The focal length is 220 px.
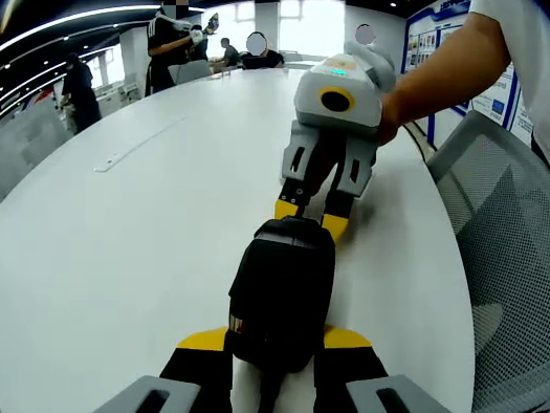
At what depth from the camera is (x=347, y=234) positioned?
21.4 cm

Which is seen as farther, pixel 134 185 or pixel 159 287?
pixel 134 185

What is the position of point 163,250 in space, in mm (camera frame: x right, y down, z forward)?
(-110, 41, 197)

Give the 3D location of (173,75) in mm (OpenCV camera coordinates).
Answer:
(-650, -849, 1134)

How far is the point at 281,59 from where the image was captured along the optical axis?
1776mm

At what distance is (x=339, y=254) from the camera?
0.20 metres

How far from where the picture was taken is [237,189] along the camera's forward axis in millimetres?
271

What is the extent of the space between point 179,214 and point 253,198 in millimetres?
87

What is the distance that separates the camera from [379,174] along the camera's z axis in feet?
1.01

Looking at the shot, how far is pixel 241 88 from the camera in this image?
0.84 m

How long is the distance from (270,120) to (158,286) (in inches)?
16.74

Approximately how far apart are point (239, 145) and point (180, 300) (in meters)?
0.28

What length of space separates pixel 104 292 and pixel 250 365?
155 mm

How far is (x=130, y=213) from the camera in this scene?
0.787 ft

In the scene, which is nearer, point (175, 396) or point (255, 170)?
point (175, 396)

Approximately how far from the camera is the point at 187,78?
1.22 meters

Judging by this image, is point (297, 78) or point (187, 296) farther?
point (297, 78)

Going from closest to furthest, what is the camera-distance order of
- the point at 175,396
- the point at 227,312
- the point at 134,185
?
the point at 175,396
the point at 227,312
the point at 134,185

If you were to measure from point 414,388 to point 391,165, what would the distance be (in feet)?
1.16

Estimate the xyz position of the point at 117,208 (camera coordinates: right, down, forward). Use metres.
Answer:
(-0.215, -0.003, 0.248)

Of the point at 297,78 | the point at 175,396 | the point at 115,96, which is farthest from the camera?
the point at 115,96

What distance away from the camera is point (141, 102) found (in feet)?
2.90

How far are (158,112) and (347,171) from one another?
2.277 ft
